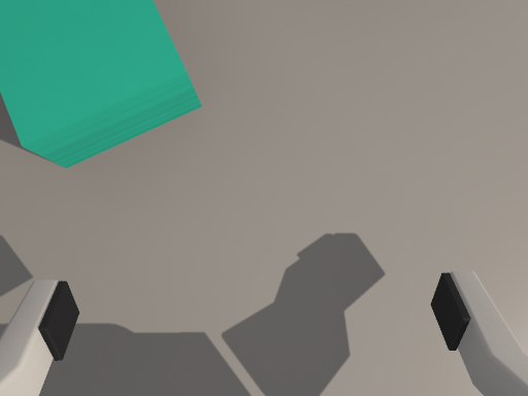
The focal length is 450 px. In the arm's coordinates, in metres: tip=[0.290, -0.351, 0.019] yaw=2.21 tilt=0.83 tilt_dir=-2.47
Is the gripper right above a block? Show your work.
Block: at (88, 74)
Going straight down, the gripper lands at: (259, 288)
Error right in the picture ≈ -0.052 m
Error up in the picture ≈ 0.067 m
Picture right, in the arm's axes = (cos(yaw), sin(yaw)) = (cos(2.21), sin(2.21)) = (-0.597, 0.803)
Picture up, in the arm's axes = (-sin(yaw), cos(yaw)) = (-0.803, -0.597)
Move = error right * picture right + error up * picture up = -0.052 * (-0.597, 0.803) + 0.067 * (-0.803, -0.597) = (-0.023, -0.082) m
Goal = tip + move = (0.290, -0.351) + (-0.023, -0.082) = (0.267, -0.433) m
Length of the move = sqrt((-0.023)^2 + (-0.082)^2) = 0.085 m
Lined up (within 0.02 m)? 0.085 >= 0.02, so no
